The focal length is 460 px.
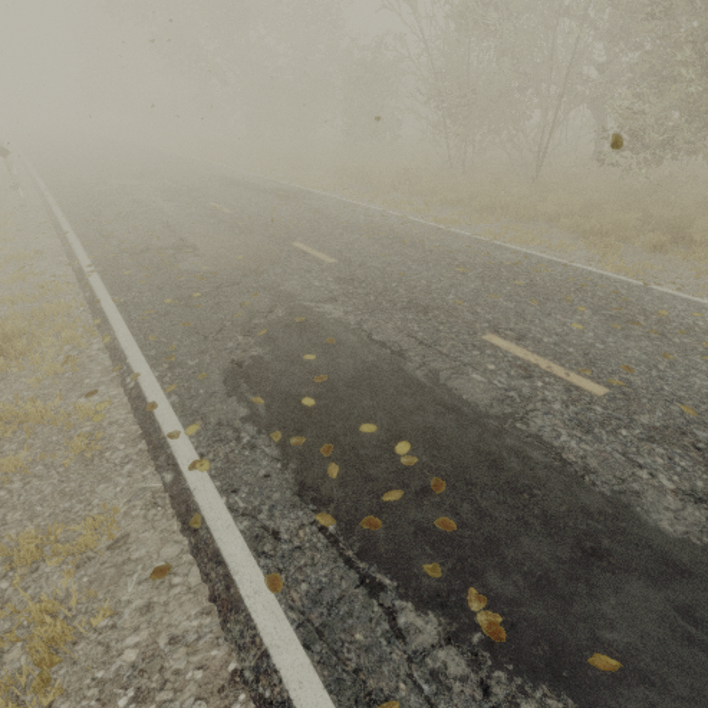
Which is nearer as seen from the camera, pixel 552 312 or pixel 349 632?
pixel 349 632

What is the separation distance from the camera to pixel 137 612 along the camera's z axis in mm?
3083

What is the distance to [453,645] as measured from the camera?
271cm

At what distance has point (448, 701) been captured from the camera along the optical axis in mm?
2500

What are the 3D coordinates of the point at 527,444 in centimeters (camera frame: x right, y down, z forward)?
(148, 76, 401)

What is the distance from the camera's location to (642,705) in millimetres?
2443

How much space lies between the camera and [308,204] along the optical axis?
1248 cm

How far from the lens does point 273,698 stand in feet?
8.50

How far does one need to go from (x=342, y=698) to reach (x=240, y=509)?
1458mm

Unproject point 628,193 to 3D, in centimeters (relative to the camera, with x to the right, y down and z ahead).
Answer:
(749, -443, 1229)

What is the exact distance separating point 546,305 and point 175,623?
223 inches

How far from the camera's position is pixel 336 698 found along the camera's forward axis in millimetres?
2542

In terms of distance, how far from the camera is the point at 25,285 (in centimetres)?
817

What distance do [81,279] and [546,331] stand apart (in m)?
7.74

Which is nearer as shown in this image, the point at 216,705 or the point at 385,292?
the point at 216,705

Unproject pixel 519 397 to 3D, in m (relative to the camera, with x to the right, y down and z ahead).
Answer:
(1.62, 0.41, 4.58)

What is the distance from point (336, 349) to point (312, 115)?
2675 cm

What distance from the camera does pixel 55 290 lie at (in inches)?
303

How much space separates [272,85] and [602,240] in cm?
2583

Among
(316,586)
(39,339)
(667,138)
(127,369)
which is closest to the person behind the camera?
(316,586)

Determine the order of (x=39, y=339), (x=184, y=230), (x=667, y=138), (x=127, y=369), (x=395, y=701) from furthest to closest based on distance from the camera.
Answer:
(x=667, y=138) > (x=184, y=230) > (x=39, y=339) > (x=127, y=369) > (x=395, y=701)

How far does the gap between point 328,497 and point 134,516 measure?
5.08 feet

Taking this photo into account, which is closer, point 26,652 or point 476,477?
point 26,652
